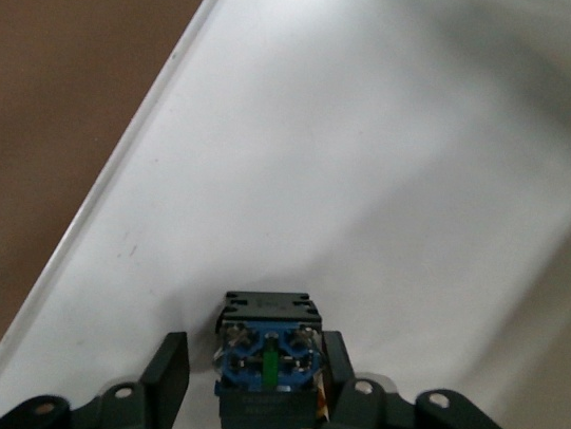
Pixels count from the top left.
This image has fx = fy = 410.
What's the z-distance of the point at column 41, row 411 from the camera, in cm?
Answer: 10.4 cm
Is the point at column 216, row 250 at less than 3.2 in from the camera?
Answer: nope
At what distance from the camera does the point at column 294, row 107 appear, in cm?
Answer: 15.0 cm
